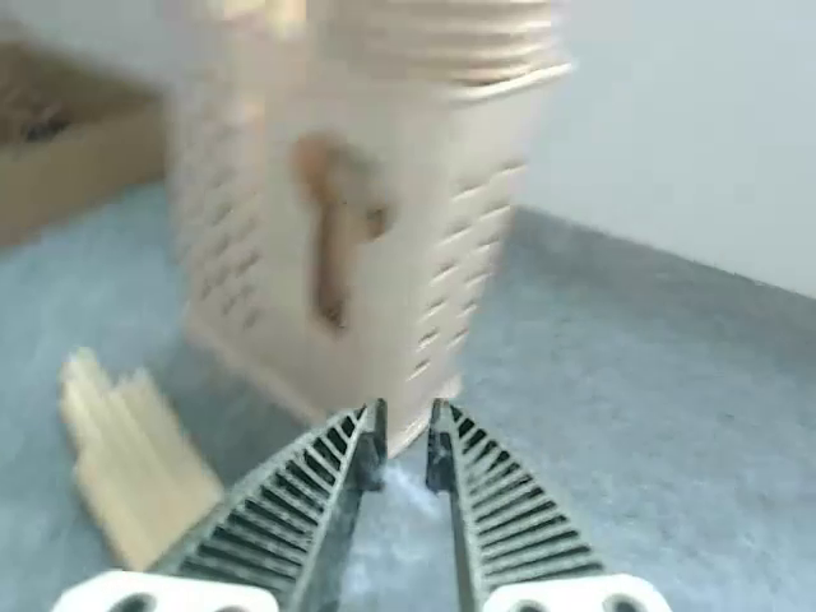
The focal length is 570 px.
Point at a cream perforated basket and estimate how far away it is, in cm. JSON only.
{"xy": [349, 134], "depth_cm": 17.2}
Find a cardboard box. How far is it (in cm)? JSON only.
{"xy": [109, 149], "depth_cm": 36.3}
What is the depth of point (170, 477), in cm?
23.2
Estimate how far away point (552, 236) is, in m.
0.444
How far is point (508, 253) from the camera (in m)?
0.416
